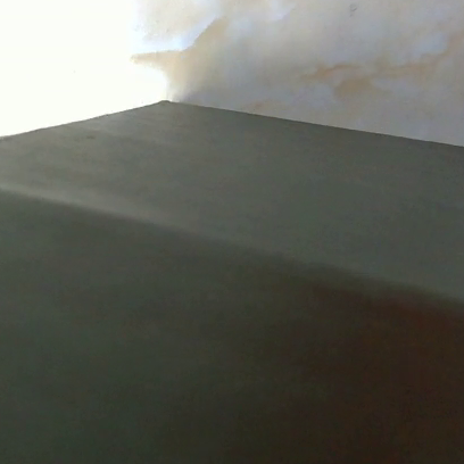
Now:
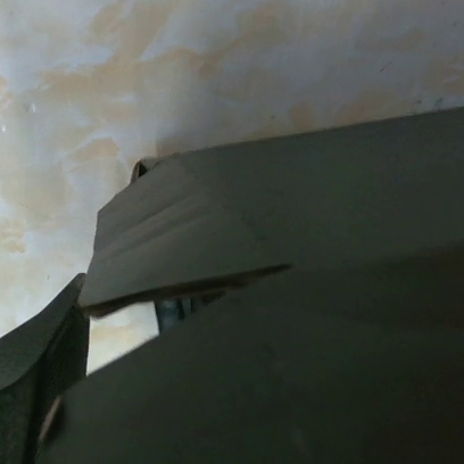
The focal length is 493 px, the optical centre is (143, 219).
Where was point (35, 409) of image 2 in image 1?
on the gripper
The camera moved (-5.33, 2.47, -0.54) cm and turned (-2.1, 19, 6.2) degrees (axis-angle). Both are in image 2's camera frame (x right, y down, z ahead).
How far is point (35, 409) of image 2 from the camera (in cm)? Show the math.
Same point in image 1: it moves with the camera, so can't triangulate
Estimated depth ~ 6.6 cm
